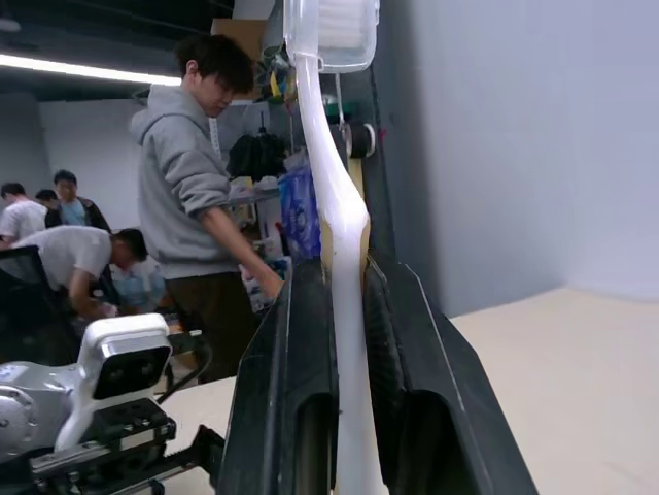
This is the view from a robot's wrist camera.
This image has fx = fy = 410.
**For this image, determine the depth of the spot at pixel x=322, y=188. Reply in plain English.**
3.9 inches, roughly.

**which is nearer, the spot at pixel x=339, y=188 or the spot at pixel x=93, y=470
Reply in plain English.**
The spot at pixel x=339, y=188, I think.

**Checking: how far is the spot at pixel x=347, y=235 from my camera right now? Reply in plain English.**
The depth is 3.4 inches.

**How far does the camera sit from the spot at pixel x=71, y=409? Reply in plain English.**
Maybe 9.9 inches.

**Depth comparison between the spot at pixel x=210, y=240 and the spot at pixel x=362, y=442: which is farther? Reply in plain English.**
The farther one is the spot at pixel x=210, y=240.

